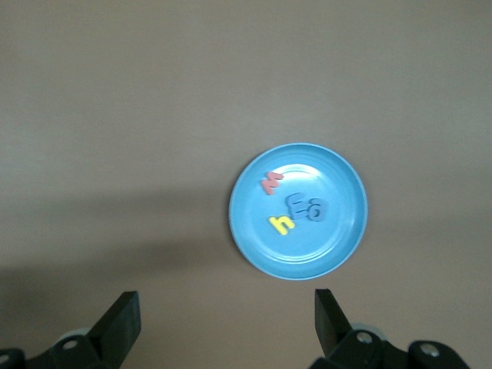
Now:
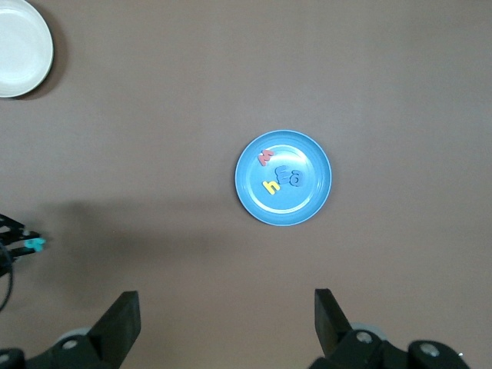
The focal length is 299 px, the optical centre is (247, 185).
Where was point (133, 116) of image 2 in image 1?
[75, 129]
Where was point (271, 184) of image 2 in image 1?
[282, 221]
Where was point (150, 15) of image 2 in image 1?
out of view
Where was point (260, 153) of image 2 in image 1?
[265, 177]
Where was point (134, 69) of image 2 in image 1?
[74, 60]
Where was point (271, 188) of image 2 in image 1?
[282, 226]
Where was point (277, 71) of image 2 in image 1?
[283, 60]
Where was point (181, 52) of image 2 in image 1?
[142, 34]
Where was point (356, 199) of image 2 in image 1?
[398, 234]
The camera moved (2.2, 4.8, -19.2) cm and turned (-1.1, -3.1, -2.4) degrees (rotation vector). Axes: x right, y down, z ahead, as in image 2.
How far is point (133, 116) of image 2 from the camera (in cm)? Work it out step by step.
Same point in image 1: (75, 129)
Lens distortion: small
With the camera's turn undone = (75, 129) rotated by (1.1, 3.1, 2.4) degrees = (98, 118)
Disparity in x = 98 - 133 = -35 px
Pixels from centre = 98 - 247 = -149 px
Depth = (focal length * move right - pixels from centre * move ahead) / disparity = (299 * 2.2 - (-149) * (-19.2)) / (-35) = (657.8 - 2860.8) / (-35) = -2203 / (-35) = 62.9 cm
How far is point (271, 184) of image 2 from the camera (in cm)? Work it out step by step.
Same point in image 1: (282, 221)
Lens distortion: small
With the camera's turn undone = (282, 221) rotated by (1.1, 3.1, 2.4) degrees = (297, 217)
Disparity in y = 217 - 184 = 33 px
Pixels from centre = 217 - 185 = 32 px
Depth = (focal length * move down - pixels from centre * move ahead) / disparity = (299 * 4.8 - 32 * (-19.2)) / 33 = (1435.2 - (-614.4)) / 33 = 2049.6 / 33 = 62.1 cm
